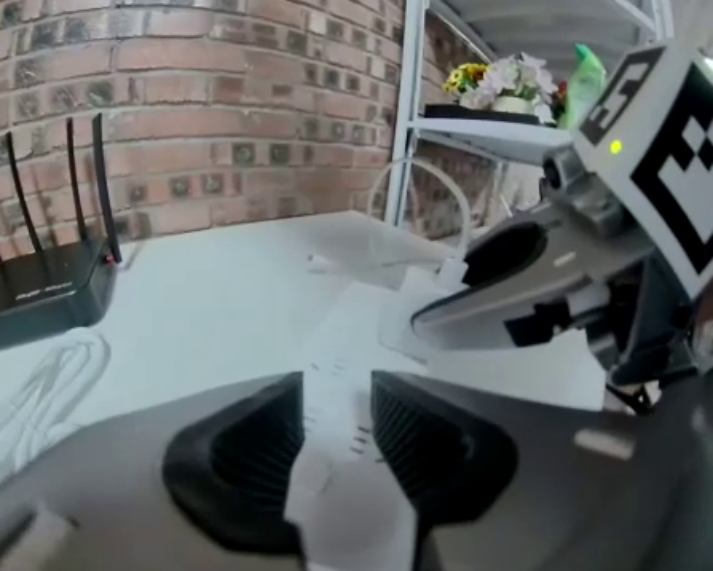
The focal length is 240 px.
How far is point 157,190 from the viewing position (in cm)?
31.6

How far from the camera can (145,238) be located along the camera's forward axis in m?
0.339

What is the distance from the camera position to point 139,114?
0.235 meters

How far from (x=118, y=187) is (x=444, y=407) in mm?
507

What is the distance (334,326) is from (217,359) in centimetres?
11.0

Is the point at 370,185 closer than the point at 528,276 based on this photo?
No

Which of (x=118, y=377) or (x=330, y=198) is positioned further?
(x=330, y=198)

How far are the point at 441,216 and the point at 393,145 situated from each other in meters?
0.427

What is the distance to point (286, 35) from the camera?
1.016 ft

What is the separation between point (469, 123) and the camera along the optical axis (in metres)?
0.447

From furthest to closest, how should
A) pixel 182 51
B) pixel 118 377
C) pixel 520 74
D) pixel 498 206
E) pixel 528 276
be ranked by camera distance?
pixel 498 206 > pixel 520 74 > pixel 182 51 > pixel 118 377 > pixel 528 276

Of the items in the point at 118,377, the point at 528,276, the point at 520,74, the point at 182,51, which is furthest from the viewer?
the point at 520,74

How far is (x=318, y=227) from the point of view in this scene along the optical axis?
1.599ft

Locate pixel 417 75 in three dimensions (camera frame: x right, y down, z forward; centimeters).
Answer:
(17.5, -53.3, 48.3)

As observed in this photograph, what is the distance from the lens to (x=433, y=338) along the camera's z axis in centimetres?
14.4

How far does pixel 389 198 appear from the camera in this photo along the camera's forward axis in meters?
0.651

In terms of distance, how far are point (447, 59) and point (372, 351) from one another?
3.114ft

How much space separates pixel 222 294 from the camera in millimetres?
252

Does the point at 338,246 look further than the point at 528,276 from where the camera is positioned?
Yes

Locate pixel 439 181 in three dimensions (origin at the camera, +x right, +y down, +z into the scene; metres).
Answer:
(0.323, -0.388, 0.847)

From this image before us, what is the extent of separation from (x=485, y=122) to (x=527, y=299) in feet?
1.786

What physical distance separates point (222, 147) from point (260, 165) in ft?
0.281

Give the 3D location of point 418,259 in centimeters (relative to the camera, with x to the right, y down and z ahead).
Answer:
(10.6, -4.4, 40.5)
